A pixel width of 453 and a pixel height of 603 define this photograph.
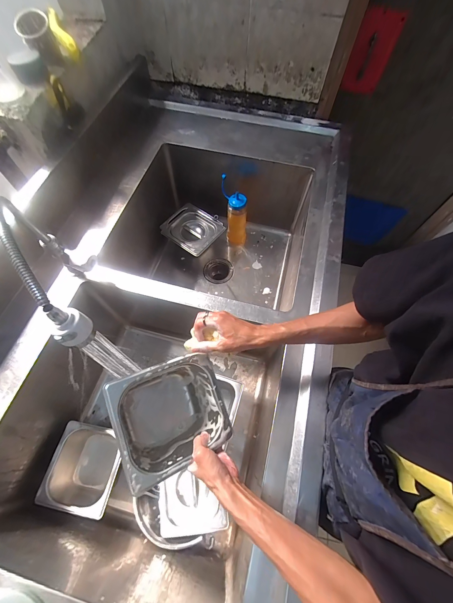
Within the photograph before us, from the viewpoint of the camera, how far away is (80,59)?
0.634m

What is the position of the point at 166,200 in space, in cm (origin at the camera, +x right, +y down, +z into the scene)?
(-23.8, -40.1, 101.0)

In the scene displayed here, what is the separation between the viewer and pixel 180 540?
588 millimetres

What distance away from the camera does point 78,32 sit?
2.209ft

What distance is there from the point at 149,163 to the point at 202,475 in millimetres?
802

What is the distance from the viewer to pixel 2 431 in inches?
19.47

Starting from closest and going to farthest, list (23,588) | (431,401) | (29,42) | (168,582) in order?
(431,401)
(23,588)
(168,582)
(29,42)

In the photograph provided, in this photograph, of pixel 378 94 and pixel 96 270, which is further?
pixel 378 94

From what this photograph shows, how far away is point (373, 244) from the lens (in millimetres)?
1374

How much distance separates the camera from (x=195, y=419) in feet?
1.661

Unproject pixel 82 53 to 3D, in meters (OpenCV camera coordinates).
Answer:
(-0.362, -0.625, 0.642)

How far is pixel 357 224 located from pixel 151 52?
1.096 m

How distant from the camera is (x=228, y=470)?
38.5cm

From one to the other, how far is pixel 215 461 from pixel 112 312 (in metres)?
0.575

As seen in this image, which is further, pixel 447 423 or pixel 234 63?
pixel 234 63

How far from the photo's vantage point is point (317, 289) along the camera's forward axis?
594 millimetres

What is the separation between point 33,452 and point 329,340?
2.258 ft

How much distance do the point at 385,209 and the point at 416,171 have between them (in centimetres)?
21.0

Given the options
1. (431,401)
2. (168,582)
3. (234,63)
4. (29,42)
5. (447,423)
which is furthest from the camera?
(234,63)

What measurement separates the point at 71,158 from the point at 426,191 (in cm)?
132.6

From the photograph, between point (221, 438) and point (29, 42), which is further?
point (29, 42)

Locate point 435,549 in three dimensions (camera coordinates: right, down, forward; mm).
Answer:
(161, 191, 196)

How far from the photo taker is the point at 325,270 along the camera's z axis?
0.601 m
